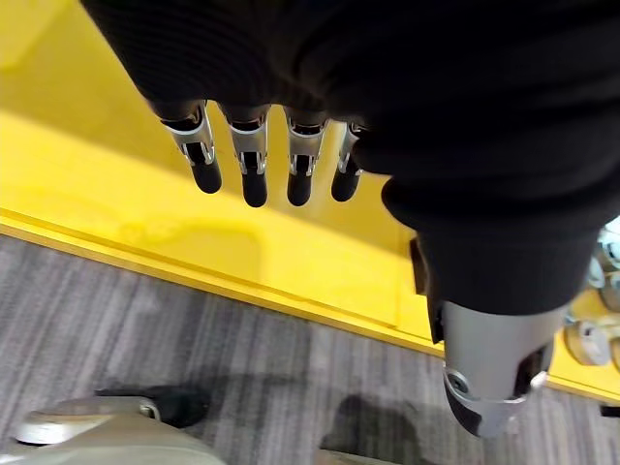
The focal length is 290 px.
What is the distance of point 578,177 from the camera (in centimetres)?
4.4

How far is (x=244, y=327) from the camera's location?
0.606 meters

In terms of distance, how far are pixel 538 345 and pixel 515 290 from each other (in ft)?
0.057

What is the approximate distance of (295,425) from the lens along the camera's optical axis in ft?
1.975

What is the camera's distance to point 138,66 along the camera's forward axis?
6.8 cm

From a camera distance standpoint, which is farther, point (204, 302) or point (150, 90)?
point (204, 302)

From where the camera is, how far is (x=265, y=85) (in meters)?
0.074

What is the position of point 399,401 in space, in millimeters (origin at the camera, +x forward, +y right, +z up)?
(694, 196, -374)

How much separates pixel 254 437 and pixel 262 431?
17mm

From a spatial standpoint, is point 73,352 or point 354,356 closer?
point 73,352

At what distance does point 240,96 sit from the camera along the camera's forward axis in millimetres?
79

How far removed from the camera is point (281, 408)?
23.60 inches

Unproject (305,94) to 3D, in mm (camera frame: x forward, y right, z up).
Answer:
(79, -3, 40)

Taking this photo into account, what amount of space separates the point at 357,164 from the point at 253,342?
0.599 meters

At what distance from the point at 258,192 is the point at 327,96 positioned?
147mm

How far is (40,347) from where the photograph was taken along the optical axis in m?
0.487

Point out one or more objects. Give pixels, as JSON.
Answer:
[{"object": "yellow shelf", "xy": [116, 194]}]

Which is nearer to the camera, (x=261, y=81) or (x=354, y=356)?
(x=261, y=81)
